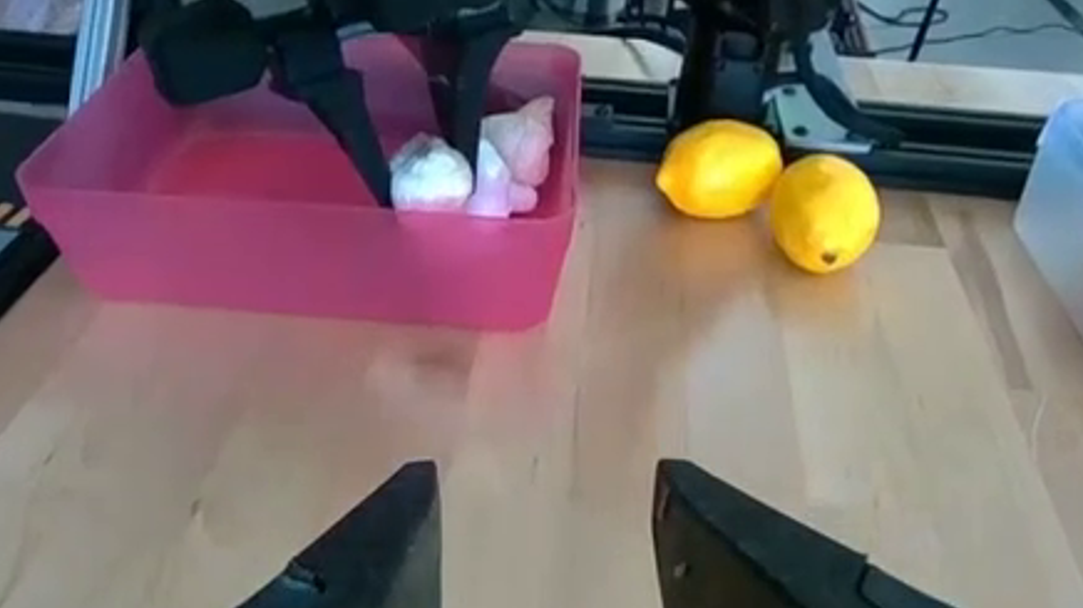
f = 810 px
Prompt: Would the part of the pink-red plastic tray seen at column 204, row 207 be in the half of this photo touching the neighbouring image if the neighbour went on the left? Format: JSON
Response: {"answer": "yes"}

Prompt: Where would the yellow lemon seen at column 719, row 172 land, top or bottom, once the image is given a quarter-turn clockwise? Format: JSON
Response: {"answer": "bottom"}

